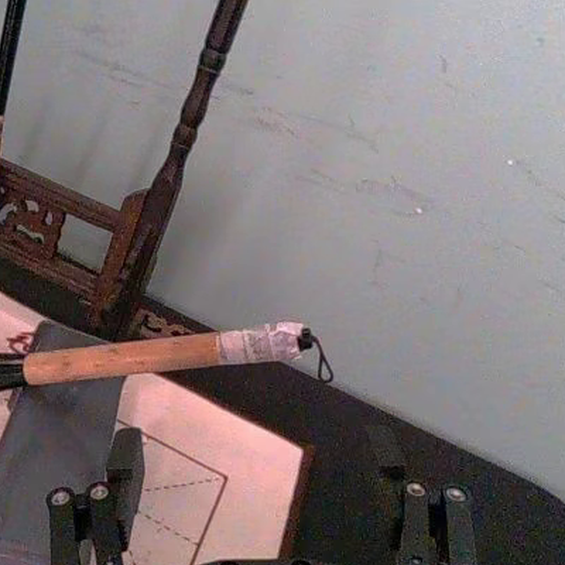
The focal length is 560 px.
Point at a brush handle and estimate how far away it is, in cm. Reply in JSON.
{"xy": [270, 342], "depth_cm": 21.2}
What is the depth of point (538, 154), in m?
0.351
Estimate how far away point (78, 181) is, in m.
0.452
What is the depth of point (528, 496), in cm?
40.8
